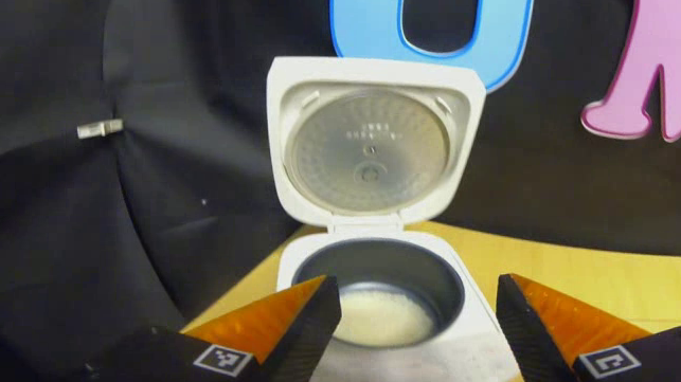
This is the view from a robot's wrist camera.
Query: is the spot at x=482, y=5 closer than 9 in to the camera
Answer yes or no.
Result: No
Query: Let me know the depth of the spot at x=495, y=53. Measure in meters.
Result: 0.380 m
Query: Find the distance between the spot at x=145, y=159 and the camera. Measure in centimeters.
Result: 66.6 cm
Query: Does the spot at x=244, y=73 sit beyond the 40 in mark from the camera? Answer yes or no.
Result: No
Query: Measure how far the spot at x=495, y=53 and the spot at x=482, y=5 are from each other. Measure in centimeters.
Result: 7.7 cm
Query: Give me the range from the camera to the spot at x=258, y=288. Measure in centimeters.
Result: 56.7 cm
